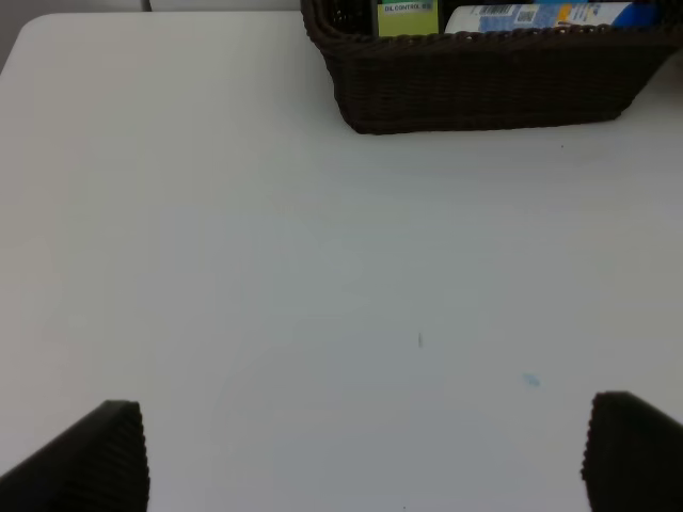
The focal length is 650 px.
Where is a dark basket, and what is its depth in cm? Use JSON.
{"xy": [480, 90], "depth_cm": 53.5}
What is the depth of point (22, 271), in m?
0.483
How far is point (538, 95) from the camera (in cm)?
54.6
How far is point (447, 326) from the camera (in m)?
0.460
